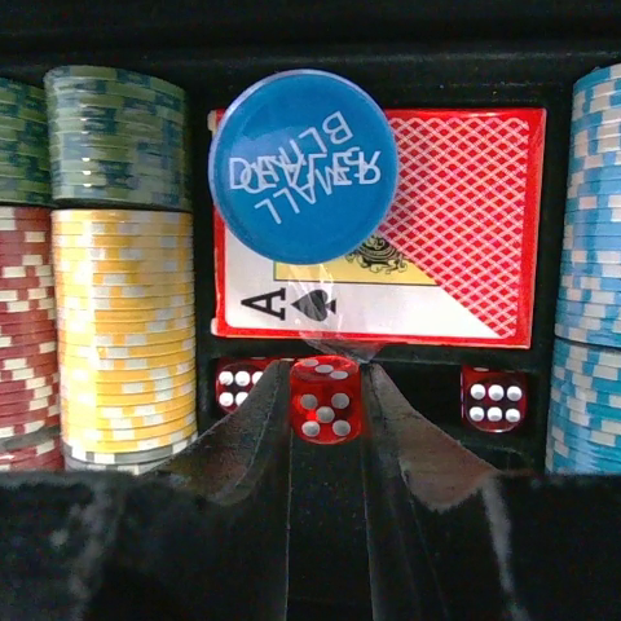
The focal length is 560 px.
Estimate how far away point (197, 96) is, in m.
0.16
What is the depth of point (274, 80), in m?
0.14
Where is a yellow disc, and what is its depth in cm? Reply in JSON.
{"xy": [130, 339], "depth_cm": 15.2}
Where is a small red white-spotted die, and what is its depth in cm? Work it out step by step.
Pixel: (492, 388)
Opposite edges: (461, 399), (525, 399)
Size in the image = 525 − 461 = 64 px
True size ≈ 1.8 cm
Distance from the camera = focal length × true size / size in the image = 560 × 1.8 / 64 = 15.8 cm
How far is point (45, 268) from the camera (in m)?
0.17
